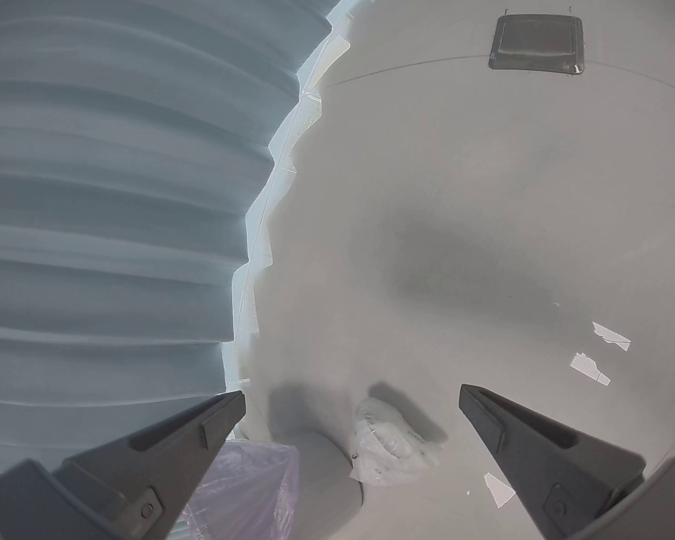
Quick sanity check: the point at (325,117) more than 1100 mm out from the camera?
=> nope
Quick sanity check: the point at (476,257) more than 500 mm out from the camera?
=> nope
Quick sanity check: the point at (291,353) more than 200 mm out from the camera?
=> yep
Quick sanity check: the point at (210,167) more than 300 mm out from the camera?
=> yep
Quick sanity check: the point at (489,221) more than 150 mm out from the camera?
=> yep
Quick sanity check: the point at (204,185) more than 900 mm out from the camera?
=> nope
